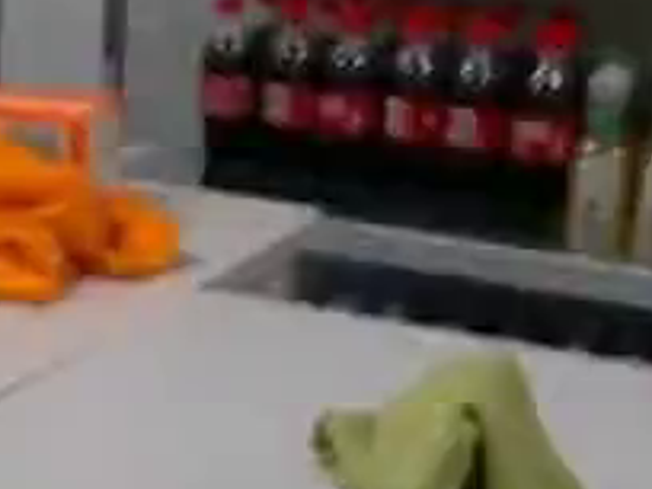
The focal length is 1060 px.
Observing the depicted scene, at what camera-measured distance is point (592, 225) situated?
1113mm

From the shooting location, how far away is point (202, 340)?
0.586 metres

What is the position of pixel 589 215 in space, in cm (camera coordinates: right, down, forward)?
(28.2, -3.0, 111.3)

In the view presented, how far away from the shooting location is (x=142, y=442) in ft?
1.500

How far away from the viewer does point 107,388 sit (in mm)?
510

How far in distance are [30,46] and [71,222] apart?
134.9cm

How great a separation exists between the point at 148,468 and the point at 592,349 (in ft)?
3.021

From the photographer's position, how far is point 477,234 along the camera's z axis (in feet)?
3.756

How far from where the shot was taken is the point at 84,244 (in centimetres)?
69.6

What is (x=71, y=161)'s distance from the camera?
0.803 metres

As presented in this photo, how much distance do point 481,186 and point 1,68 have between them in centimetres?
116.8

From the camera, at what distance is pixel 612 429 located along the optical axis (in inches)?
20.04

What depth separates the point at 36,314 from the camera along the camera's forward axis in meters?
0.607

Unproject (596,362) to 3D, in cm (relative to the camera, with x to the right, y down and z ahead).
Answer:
(15.6, 6.8, 60.0)

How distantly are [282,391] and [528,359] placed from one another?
15.4 cm

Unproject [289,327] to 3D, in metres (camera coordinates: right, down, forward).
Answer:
(-0.020, 0.049, 0.619)
